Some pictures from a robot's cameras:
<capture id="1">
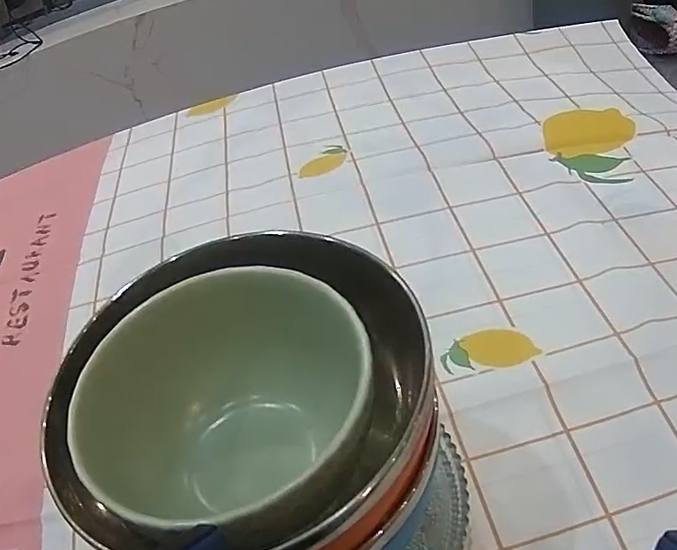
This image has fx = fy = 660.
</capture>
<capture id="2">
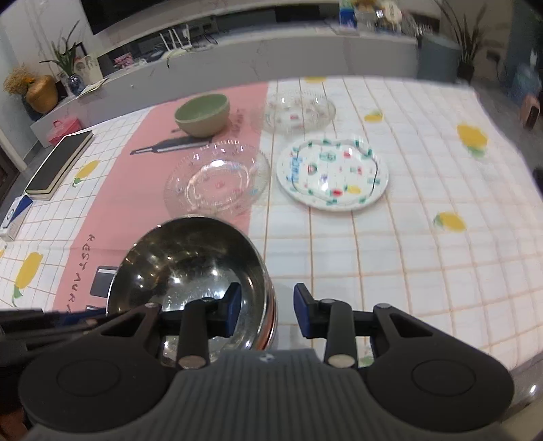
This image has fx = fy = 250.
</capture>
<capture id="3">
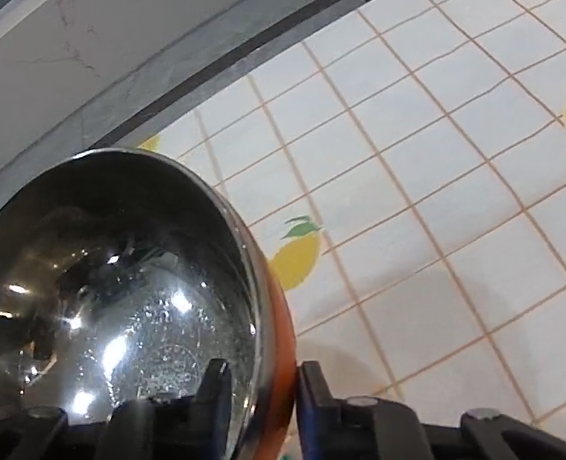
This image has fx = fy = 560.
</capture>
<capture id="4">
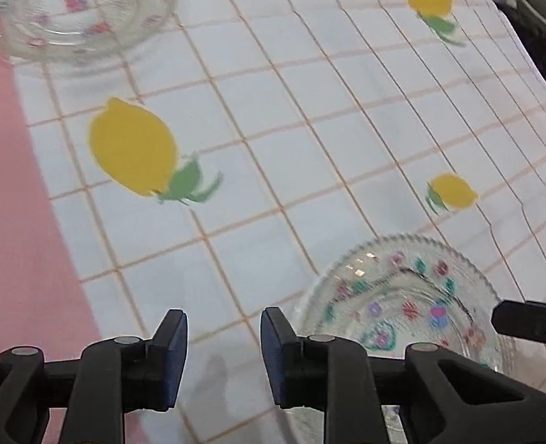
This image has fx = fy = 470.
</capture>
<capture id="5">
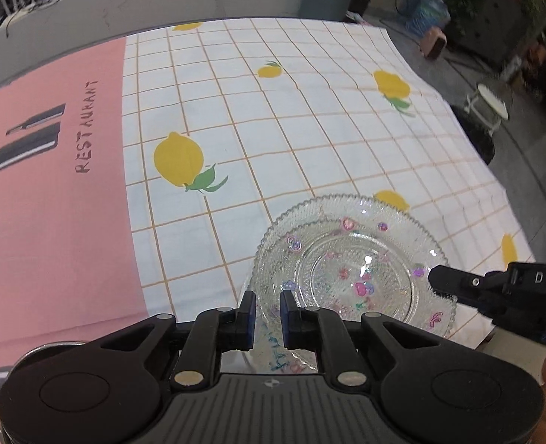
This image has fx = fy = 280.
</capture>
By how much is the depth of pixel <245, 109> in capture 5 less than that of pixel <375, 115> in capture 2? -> 9.7 centimetres
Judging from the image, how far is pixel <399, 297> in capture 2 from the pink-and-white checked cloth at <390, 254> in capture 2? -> about 4.9 centimetres
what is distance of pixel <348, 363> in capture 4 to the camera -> about 9.5 centimetres
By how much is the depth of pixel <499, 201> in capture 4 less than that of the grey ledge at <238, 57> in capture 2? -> 87.1 centimetres
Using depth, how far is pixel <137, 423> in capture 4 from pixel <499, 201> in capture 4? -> about 29.7 centimetres
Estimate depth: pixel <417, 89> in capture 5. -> about 40.8 centimetres
